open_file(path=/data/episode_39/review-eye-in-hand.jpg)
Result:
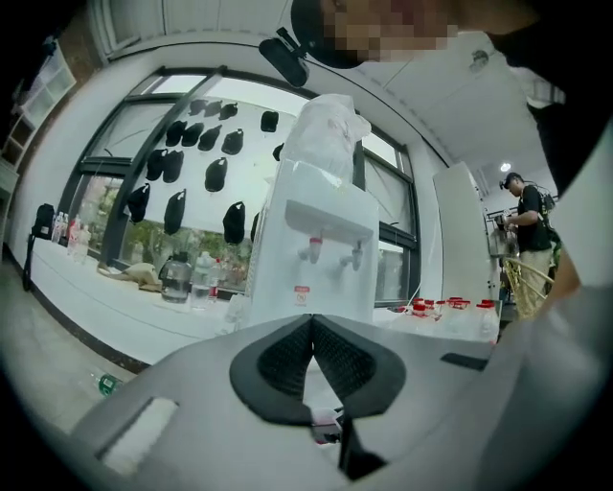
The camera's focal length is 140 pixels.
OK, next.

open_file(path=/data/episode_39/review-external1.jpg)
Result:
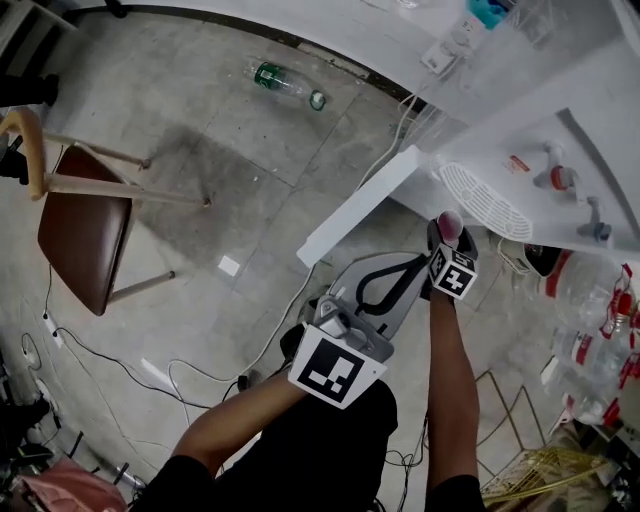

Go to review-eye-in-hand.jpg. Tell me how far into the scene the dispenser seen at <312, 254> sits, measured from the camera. about 27 cm
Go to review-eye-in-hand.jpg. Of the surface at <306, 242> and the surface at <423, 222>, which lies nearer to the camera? the surface at <306, 242>
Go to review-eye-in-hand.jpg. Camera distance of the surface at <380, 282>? about 127 cm
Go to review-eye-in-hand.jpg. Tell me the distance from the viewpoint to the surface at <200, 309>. about 49 cm
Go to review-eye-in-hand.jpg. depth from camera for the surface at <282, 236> about 28 cm
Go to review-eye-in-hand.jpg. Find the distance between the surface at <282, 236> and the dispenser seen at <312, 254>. about 7 cm
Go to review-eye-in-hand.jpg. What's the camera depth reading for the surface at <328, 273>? about 32 cm
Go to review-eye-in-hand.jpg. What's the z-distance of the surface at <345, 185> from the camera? about 33 cm
